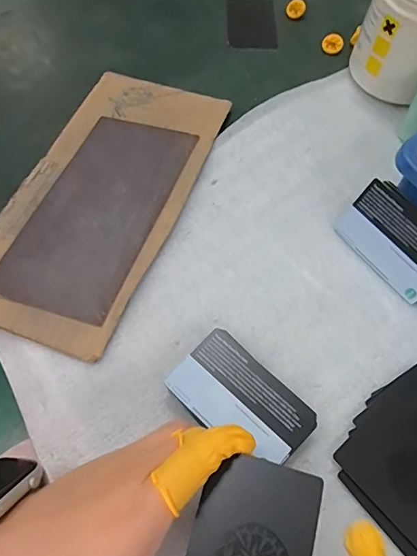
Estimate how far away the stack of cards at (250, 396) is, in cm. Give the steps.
Opposite edges: (189, 354), (294, 451)
True size ~ 9.4 cm
Apparent size = sqrt((294 - 189)**2 + (451 - 354)**2) = 143 px
Focal length ~ 430 px
Distance from the camera = focal length * true size / apparent size = 430 * 9.4 / 143 = 28.3 cm
